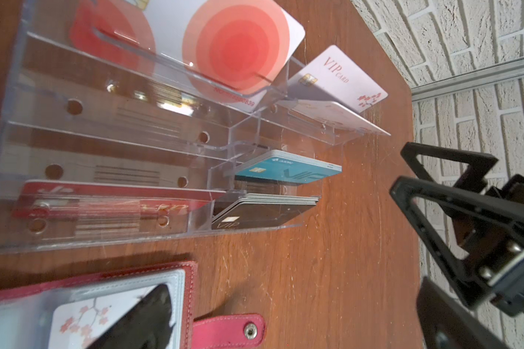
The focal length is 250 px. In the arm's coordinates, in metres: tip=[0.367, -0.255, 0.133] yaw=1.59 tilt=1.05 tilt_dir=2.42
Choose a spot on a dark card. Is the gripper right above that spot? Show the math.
Dark card: at (261, 213)
Where the gripper would land: (159, 261)
Offset right in the image ≈ 0.058 m
Offset up in the image ≈ 0.029 m
Image right, in the arm's axes = (cos(yaw), sin(yaw)) = (cos(1.59), sin(1.59)) = (-0.019, 1.000)
Image up, in the arm's axes = (-sin(yaw), cos(yaw)) = (-1.000, -0.019)
Move = offset right × image right + offset up × image up = 0.058 × (-0.019, 1.000) + 0.029 × (-1.000, -0.019) = (-0.030, 0.057) m
New position = tip + move = (0.367, -0.255) + (-0.030, 0.057) = (0.337, -0.198) m
Length of the move = √((-0.030)² + 0.057²) = 0.064 m
Lined up (within 0.02 m)? 0.064 ≥ 0.02, so no
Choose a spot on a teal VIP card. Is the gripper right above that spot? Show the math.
Teal VIP card: at (284, 168)
Where the gripper would land: (159, 261)
Offset right in the image ≈ 0.057 m
Offset up in the image ≈ 0.059 m
Image right, in the arm's axes = (cos(yaw), sin(yaw)) = (cos(1.59), sin(1.59)) = (-0.019, 1.000)
Image up, in the arm's axes = (-sin(yaw), cos(yaw)) = (-1.000, -0.019)
Move = offset right × image right + offset up × image up = 0.057 × (-0.019, 1.000) + 0.059 × (-1.000, -0.019) = (-0.060, 0.056) m
New position = tip + move = (0.367, -0.255) + (-0.060, 0.056) = (0.307, -0.199) m
Length of the move = √((-0.060)² + 0.056²) = 0.082 m
Lined up (within 0.02 m)? 0.082 ≥ 0.02, so no
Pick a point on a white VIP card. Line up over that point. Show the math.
White VIP card: at (339, 81)
Where the gripper would land: (159, 261)
Offset right in the image ≈ 0.069 m
Offset up in the image ≈ 0.116 m
Image right, in the arm's axes = (cos(yaw), sin(yaw)) = (cos(1.59), sin(1.59)) = (-0.019, 1.000)
Image up, in the arm's axes = (-sin(yaw), cos(yaw)) = (-1.000, -0.019)
Move = offset right × image right + offset up × image up = 0.069 × (-0.019, 1.000) + 0.116 × (-1.000, -0.019) = (-0.117, 0.067) m
New position = tip + move = (0.367, -0.255) + (-0.117, 0.067) = (0.250, -0.188) m
Length of the move = √((-0.117)² + 0.067²) = 0.135 m
Lined up before the move (within 0.02 m)? 0.135 ≥ 0.02, so no
